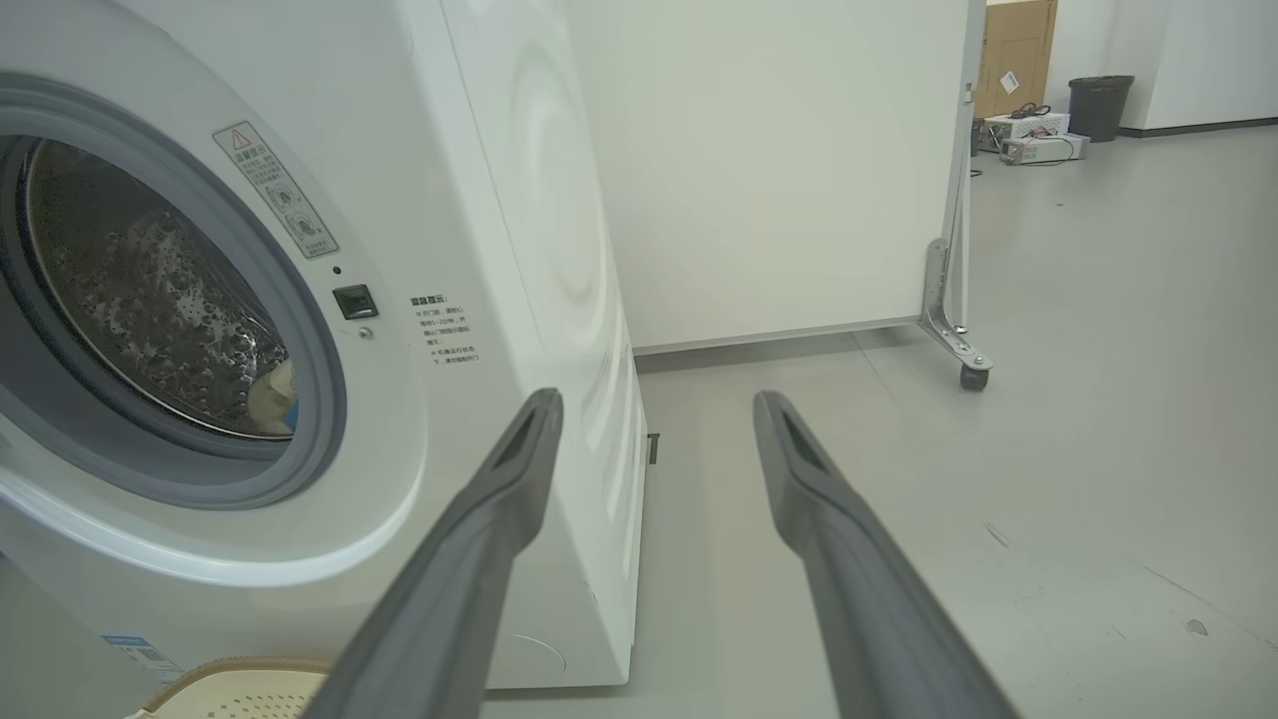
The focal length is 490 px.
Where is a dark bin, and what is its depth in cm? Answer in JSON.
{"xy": [1098, 93], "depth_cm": 228.8}
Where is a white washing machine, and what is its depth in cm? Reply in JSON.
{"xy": [300, 188], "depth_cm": 27.1}
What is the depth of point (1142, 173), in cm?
194.6
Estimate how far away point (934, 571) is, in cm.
59.1
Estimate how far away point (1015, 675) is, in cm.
47.9
